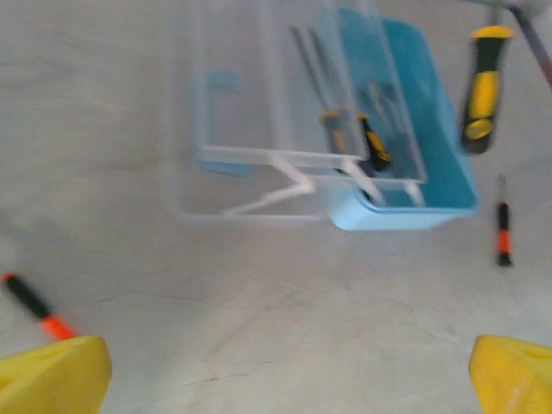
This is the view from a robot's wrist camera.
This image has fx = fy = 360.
Relative to the yellow-handled screwdriver @ (x=483, y=86), does the black-and-orange screwdriver @ (x=33, y=306) belong to the background or the foreground of the shot?
the background
A shout from the camera bounces off each object. Which of the yellow-handled screwdriver @ (x=483, y=86) or the black-and-orange screwdriver @ (x=33, y=306) sends its echo back quicker?
the yellow-handled screwdriver
With image x growing to the right, if the target is the yellow-handled screwdriver @ (x=483, y=86) and the gripper is at the black-and-orange screwdriver @ (x=33, y=306), is the error (target x minus gripper x) positive or negative?
positive
To push the yellow-handled screwdriver @ (x=483, y=86) toward the black-and-orange screwdriver @ (x=33, y=306), should I put my hand on the right or left side of the yellow-handled screwdriver @ (x=483, y=86), as seen from the camera?
right
